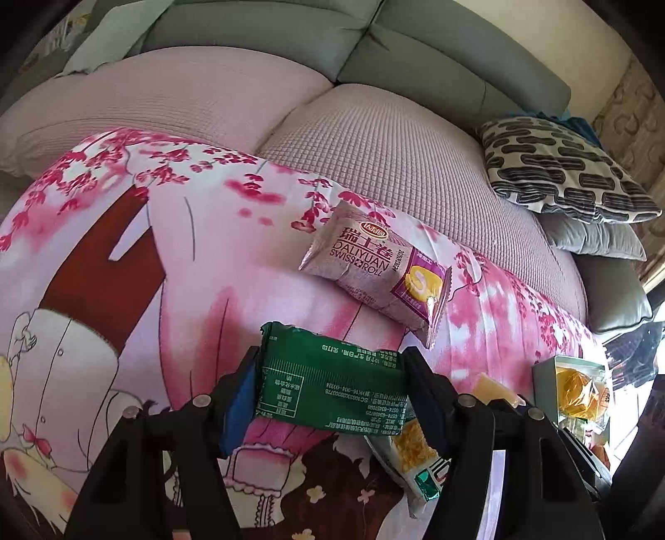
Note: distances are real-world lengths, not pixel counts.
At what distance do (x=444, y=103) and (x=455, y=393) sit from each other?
0.78 metres

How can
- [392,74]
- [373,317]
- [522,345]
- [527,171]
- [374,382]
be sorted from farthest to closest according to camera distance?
[392,74] > [527,171] > [522,345] > [373,317] > [374,382]

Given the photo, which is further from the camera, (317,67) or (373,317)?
(317,67)

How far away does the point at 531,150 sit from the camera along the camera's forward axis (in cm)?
31.1

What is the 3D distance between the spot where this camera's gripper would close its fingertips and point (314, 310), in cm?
3.2

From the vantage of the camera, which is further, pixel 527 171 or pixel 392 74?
pixel 392 74

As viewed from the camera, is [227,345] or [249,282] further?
[249,282]

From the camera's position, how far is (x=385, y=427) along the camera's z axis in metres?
0.10

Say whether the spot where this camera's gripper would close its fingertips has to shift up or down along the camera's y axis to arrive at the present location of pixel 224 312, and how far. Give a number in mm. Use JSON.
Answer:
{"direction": "up", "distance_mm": 20}

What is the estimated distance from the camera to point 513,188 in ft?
1.07

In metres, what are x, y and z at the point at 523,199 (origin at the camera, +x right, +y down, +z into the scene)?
(0.326, -0.147, 0.325)

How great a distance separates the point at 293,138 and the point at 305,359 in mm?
279

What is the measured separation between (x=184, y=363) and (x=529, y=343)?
12.14 inches

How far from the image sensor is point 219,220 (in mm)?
157

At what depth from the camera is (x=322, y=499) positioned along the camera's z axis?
10.0 centimetres

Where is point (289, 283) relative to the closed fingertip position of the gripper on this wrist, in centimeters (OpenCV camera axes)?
(-2.6, -3.6, 2.4)

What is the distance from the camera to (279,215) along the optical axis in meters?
0.18

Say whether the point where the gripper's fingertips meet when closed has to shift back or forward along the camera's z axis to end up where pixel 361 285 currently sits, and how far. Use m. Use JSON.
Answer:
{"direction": "forward", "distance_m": 0.023}

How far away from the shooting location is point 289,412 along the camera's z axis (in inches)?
3.74

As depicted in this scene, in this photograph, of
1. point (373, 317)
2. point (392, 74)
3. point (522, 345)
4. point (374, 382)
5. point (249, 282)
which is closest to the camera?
point (374, 382)

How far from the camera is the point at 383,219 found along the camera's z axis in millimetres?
215

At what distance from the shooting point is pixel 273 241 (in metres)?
0.17

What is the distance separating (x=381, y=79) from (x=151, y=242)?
2.392 ft

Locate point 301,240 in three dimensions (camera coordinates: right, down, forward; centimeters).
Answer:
(-2.1, -3.2, 17.5)

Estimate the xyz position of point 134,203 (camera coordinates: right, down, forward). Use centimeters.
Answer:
(-14.2, -5.9, 13.6)

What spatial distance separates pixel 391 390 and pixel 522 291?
0.26m

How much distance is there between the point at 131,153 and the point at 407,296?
26.6 centimetres
